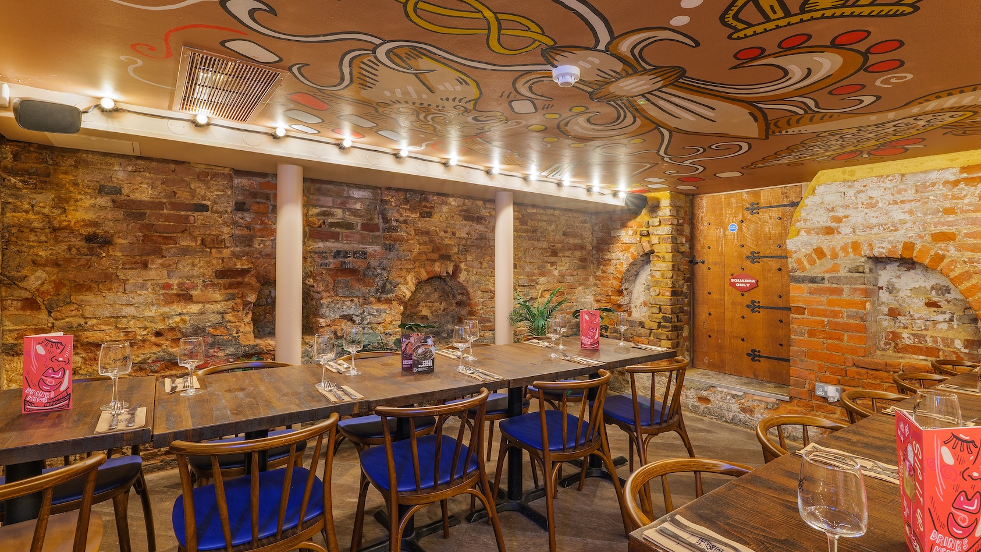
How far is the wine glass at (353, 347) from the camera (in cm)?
190.0
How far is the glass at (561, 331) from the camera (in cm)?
254.0
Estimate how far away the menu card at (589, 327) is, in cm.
252.0
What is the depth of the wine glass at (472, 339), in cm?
222.0
